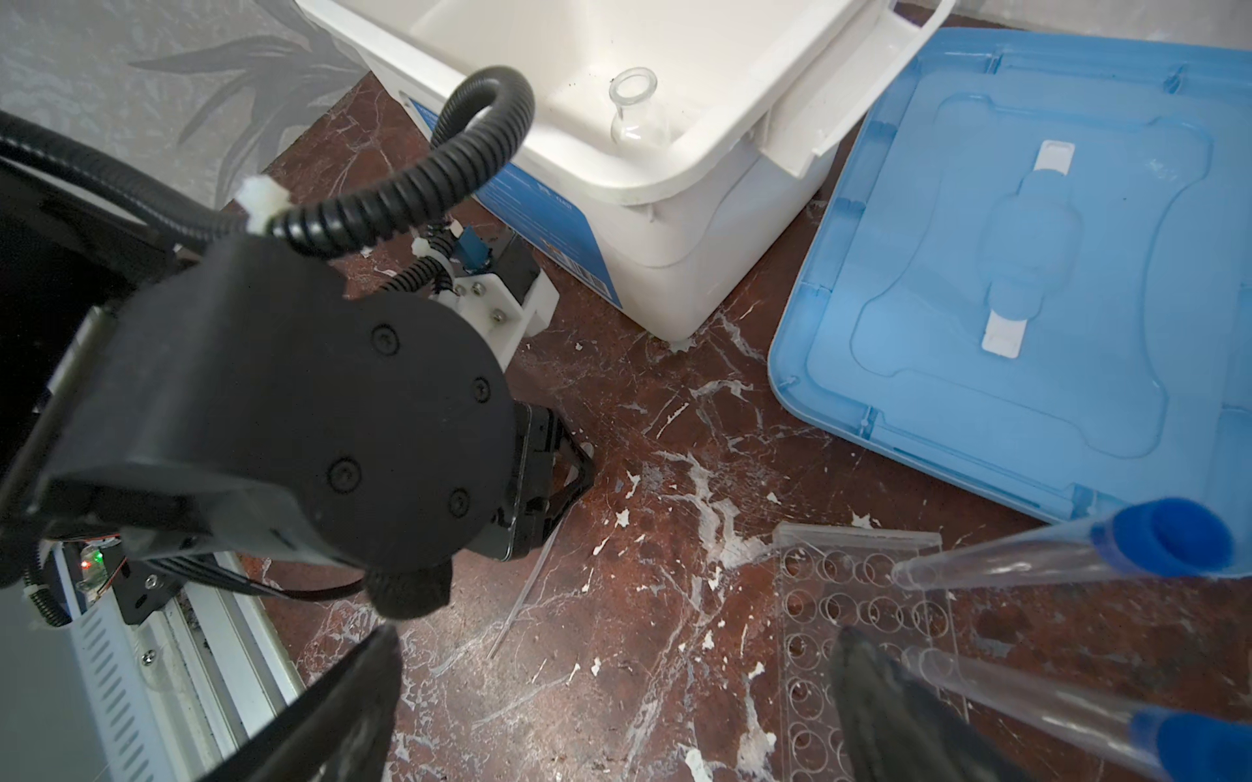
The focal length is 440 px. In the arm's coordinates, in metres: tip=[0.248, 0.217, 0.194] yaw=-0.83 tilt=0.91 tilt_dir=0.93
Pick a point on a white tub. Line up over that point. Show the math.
White tub: pixel (658, 223)
Going straight down, the gripper lands at: (678, 619)
Offset right in the image ≈ 0.013 m (measured parallel to the ground, though from here the point appears left of the landing spot)
Offset up in the image ≈ 0.152 m
Image right, in the arm's axes = (cos(yaw), sin(yaw)) = (cos(-0.83), sin(-0.83)) = (0.675, -0.738)
Image up, in the arm's axes = (-sin(yaw), cos(yaw)) = (0.738, 0.675)
Move = offset right × image right + offset up × image up = 0.013 × (0.675, -0.738) + 0.152 × (0.738, 0.675) = (0.121, 0.093) m
Goal = tip + move = (0.248, 0.217) + (0.121, 0.093) = (0.369, 0.310) m
Distance to move = √(0.121² + 0.093²) = 0.153 m
Already lined up (within 0.02 m)? 0.153 ≥ 0.02, so no
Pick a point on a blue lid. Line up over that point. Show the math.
Blue lid: pixel (1014, 330)
Going straight down, the gripper lands at: (678, 619)
Offset right in the image ≈ 0.216 m
Offset up in the image ≈ 0.151 m
Image right, in the arm's axes = (cos(yaw), sin(yaw)) = (cos(-0.83), sin(-0.83)) = (0.675, -0.738)
Image up, in the arm's axes = (-sin(yaw), cos(yaw)) = (0.738, 0.675)
Move = offset right × image right + offset up × image up = 0.216 × (0.675, -0.738) + 0.151 × (0.738, 0.675) = (0.257, -0.057) m
Goal = tip + move = (0.248, 0.217) + (0.257, -0.057) = (0.505, 0.160) m
Distance to move = √(0.257² + (-0.057)²) = 0.263 m
Already lined up (within 0.02 m)? 0.263 ≥ 0.02, so no
